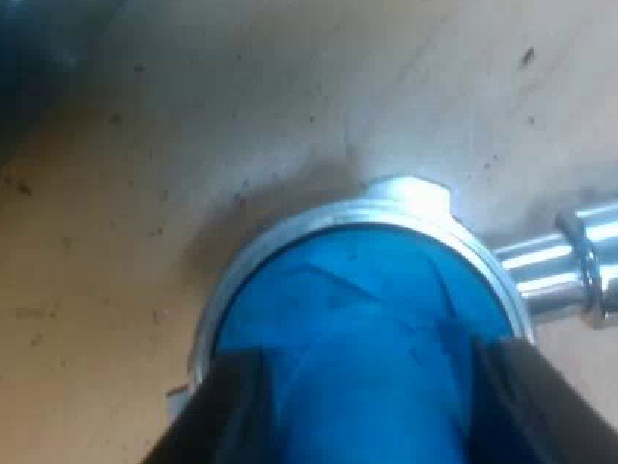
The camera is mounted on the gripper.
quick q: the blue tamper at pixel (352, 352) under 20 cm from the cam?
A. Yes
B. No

A

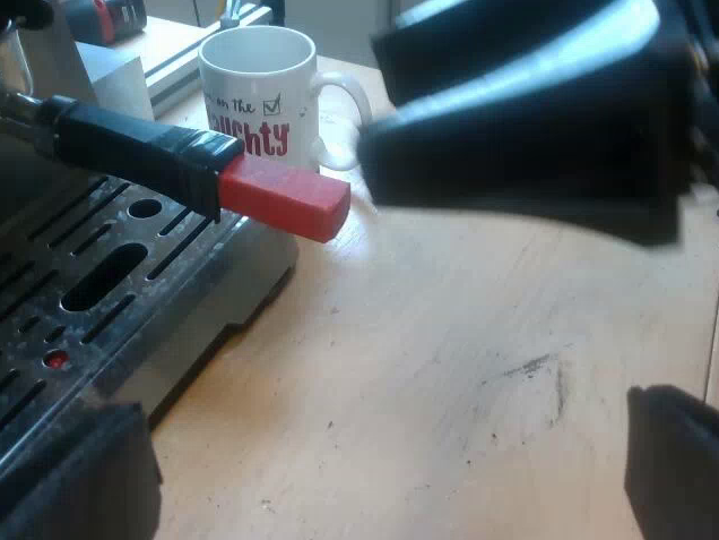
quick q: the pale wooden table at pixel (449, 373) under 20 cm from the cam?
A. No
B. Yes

A

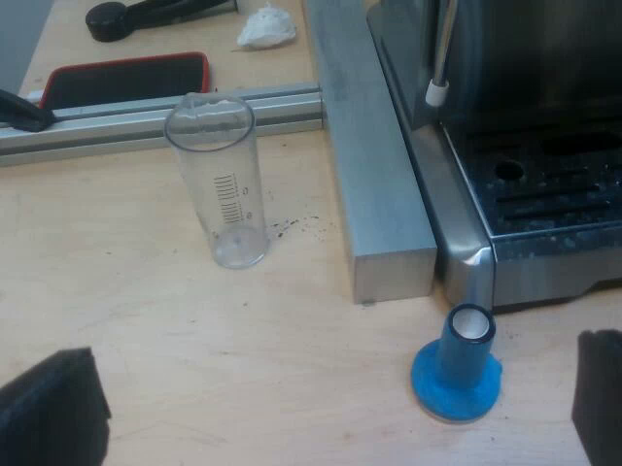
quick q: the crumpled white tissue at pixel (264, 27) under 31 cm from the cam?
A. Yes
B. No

B

